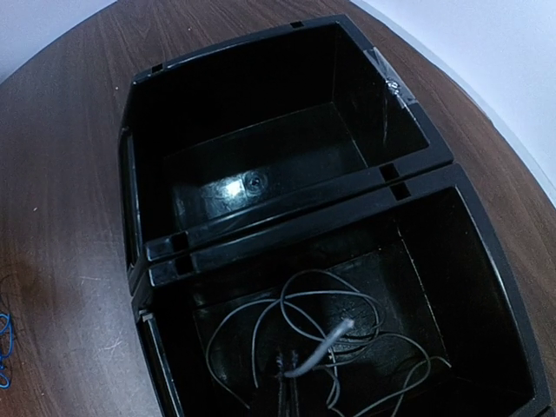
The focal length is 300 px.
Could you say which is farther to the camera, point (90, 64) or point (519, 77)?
point (90, 64)

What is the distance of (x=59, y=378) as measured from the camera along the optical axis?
0.523 ft

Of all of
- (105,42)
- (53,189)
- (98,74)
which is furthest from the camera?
(105,42)

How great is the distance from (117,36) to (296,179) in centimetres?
33.6

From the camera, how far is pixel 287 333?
16.6cm

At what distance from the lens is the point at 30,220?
0.708 feet

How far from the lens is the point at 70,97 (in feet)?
0.902

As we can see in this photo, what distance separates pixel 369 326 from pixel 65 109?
0.373 m

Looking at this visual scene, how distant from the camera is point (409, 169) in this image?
0.114m

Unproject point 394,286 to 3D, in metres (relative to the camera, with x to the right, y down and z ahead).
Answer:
(0.070, 0.049, 0.170)

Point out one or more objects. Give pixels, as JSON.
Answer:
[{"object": "dark grey cable", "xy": [326, 346]}]

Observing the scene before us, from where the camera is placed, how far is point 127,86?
0.265 metres

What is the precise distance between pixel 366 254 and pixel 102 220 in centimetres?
20.1

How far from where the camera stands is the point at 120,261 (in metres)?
0.194

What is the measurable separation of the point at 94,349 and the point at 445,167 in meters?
0.248

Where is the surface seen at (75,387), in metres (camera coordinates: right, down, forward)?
(-0.159, 0.138, 0.157)

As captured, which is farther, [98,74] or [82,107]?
[98,74]

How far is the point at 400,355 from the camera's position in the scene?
153 mm
